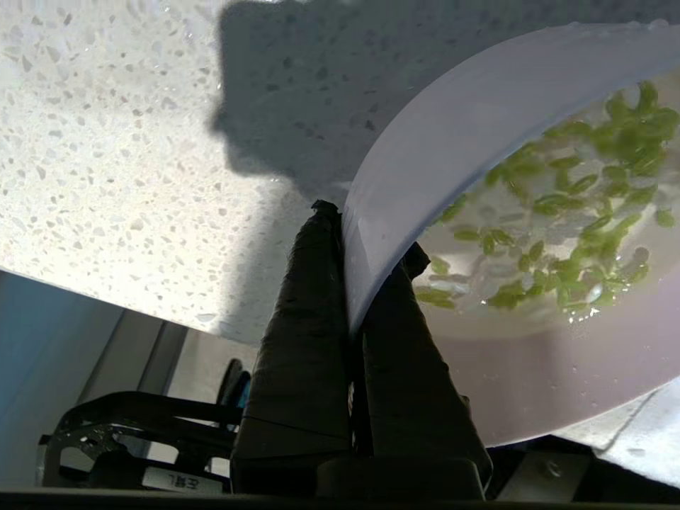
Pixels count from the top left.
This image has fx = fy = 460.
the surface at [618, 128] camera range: 5 inches.
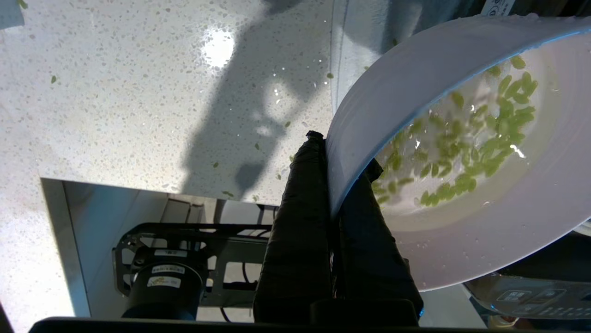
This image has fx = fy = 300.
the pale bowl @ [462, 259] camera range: 7 inches.
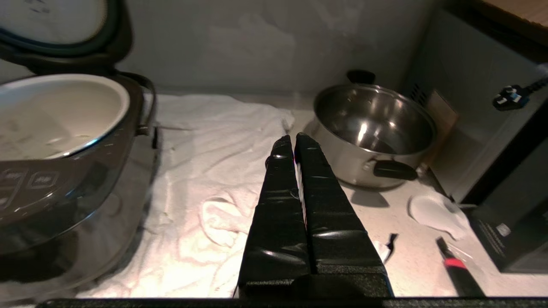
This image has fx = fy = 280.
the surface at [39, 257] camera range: 11 inches.
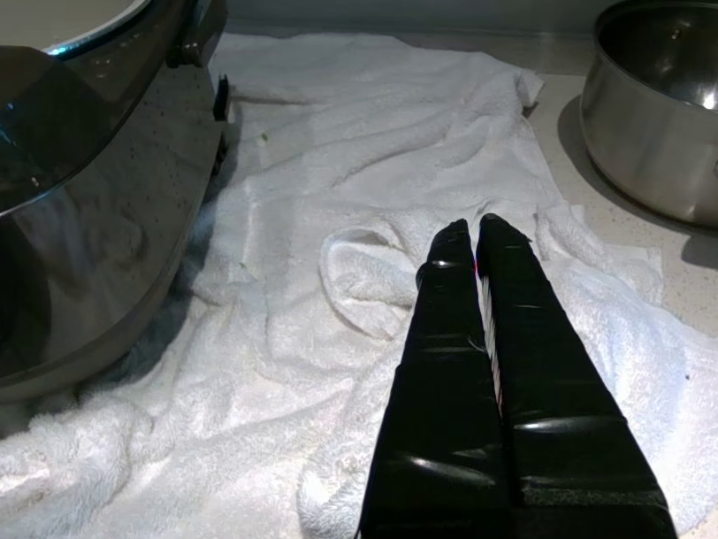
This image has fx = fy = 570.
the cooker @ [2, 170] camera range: 10 inches.
